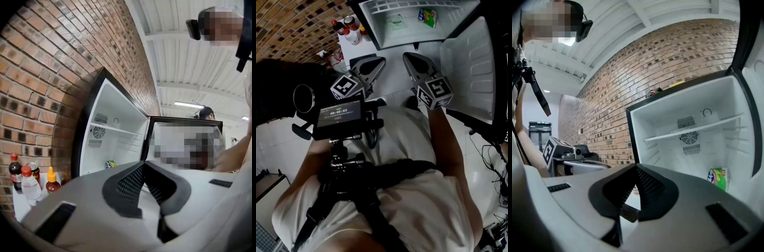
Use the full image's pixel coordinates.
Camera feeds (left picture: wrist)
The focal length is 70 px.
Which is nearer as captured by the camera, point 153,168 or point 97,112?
point 153,168

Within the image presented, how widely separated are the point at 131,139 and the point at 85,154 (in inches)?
11.54

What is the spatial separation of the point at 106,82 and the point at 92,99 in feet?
0.210

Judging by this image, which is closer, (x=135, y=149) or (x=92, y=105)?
(x=92, y=105)

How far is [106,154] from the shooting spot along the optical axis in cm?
52.0

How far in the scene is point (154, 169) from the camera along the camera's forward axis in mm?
80

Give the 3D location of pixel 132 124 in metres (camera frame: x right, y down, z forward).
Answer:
(0.043, -0.009, 0.523)

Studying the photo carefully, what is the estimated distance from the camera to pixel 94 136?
0.419 meters

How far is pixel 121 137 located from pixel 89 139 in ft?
0.726

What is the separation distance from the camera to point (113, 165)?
477mm

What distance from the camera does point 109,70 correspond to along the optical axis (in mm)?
540

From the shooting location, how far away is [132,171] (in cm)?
8.1

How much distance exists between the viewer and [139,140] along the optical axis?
0.473m

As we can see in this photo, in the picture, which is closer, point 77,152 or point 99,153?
point 77,152

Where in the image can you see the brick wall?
[38, 88]

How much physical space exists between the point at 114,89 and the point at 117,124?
0.345 meters

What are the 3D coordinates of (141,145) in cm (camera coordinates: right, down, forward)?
(9.6, 12.8, 45.6)

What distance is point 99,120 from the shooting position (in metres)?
0.431
